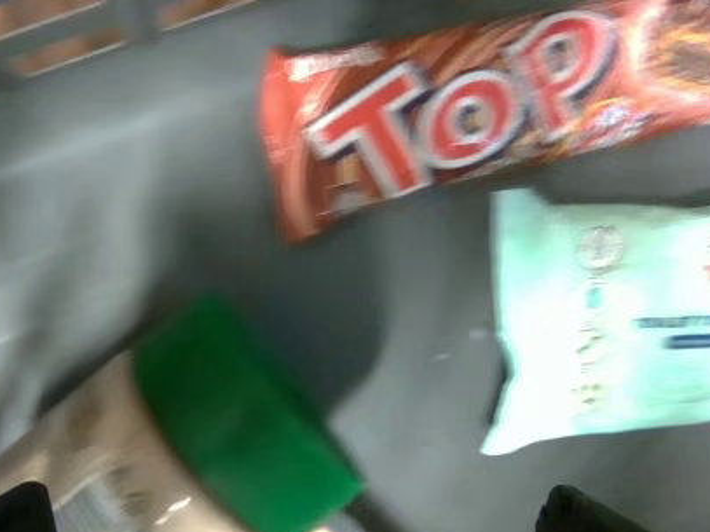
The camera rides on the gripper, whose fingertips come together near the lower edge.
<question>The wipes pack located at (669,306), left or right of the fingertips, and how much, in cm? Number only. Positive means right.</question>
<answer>11.8</answer>
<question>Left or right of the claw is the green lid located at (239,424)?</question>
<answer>left</answer>
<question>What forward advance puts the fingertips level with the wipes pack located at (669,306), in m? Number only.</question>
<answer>0.088</answer>
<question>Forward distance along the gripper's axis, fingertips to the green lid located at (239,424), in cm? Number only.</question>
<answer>2.6</answer>
